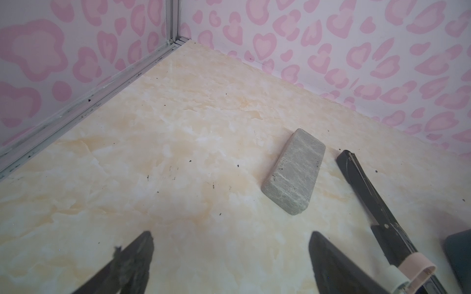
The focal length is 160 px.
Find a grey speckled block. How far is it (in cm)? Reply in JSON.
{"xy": [288, 184], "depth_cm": 24.9}
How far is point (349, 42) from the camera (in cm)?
45.8
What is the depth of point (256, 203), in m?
0.255
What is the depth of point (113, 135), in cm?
26.0
